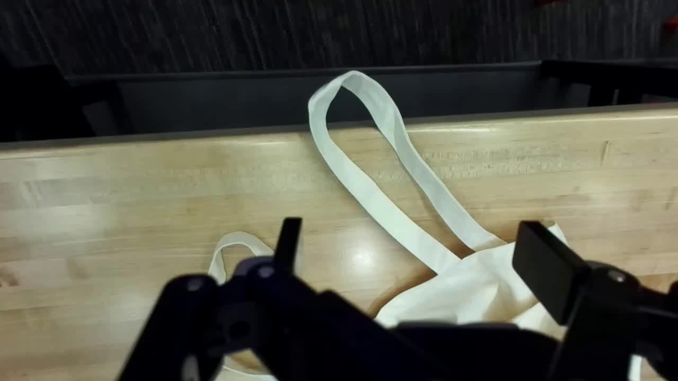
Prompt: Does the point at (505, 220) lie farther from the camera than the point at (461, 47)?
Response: No

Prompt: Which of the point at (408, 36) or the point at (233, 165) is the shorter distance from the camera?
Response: point at (233, 165)

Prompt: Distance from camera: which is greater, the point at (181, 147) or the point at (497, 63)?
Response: point at (497, 63)

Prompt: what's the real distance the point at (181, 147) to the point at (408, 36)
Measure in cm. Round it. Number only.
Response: 104

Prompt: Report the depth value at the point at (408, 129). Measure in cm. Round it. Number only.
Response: 36

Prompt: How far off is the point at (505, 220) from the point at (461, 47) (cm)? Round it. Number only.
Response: 101

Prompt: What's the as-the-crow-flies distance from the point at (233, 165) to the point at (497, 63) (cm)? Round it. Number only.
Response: 118

